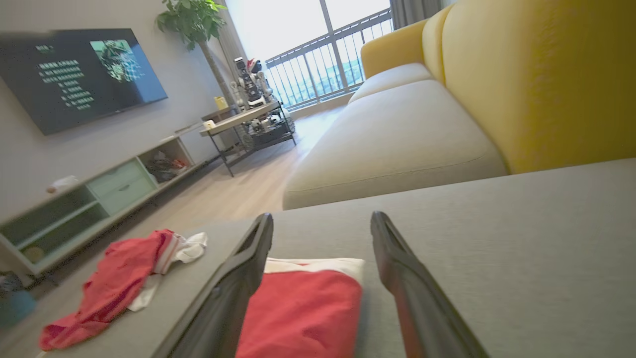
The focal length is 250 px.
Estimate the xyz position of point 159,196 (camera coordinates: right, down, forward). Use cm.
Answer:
(-159.4, 18.2, 247.1)

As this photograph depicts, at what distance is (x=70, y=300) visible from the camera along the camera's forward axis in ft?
4.112

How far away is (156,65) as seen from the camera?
249.8cm

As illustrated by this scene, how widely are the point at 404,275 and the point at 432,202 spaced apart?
30.5 centimetres

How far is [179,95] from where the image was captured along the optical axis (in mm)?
2682

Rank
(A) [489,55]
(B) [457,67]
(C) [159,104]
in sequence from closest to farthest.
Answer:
(A) [489,55], (B) [457,67], (C) [159,104]

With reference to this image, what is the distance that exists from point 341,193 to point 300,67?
10.445 ft

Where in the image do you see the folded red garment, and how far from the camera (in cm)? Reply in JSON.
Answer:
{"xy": [302, 313], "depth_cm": 18.5}

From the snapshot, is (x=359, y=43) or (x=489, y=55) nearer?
(x=489, y=55)

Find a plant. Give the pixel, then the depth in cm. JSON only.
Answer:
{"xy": [191, 17], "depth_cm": 276.2}

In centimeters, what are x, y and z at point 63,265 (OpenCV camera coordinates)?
(-188.6, 64.3, 175.1)

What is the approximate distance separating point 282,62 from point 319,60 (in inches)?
20.68

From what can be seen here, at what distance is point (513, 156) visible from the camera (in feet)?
1.536

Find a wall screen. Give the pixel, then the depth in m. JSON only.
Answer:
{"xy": [79, 75], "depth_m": 1.856}

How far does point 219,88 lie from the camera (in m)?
3.190

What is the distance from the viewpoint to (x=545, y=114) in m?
0.384

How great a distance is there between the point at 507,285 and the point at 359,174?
0.423 metres

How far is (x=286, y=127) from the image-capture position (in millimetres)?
2678

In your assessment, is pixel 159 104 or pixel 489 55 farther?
pixel 159 104

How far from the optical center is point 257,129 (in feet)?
9.342
